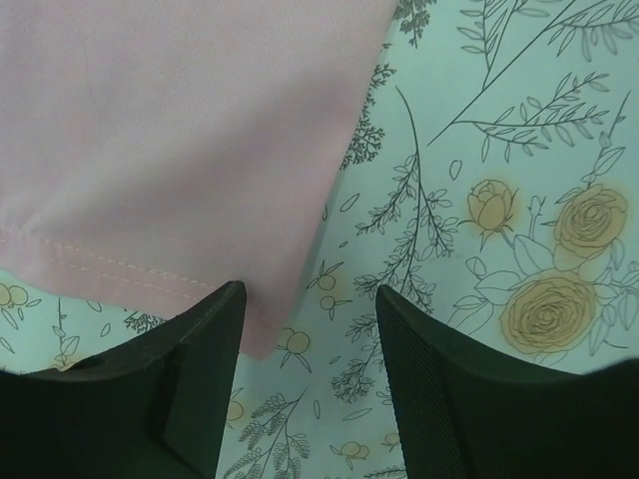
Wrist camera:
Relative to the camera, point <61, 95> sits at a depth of 5.0 in.
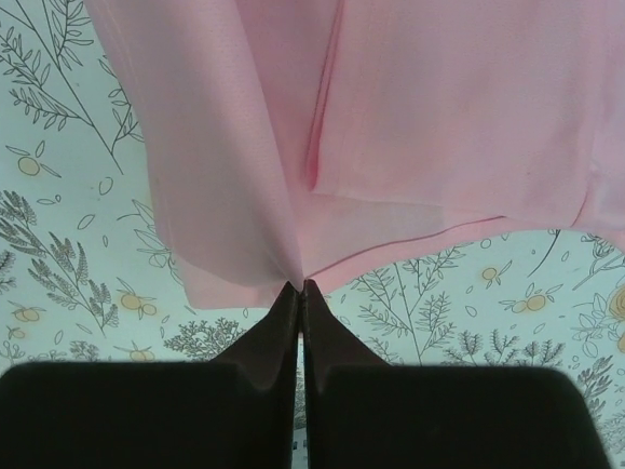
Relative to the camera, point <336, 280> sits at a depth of 9.1 in.
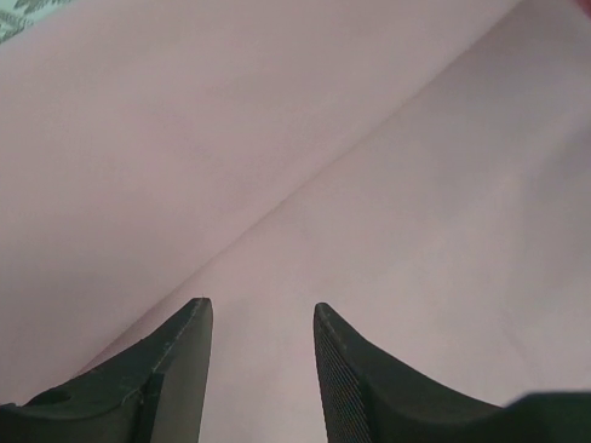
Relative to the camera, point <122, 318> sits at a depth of 7.6 in.
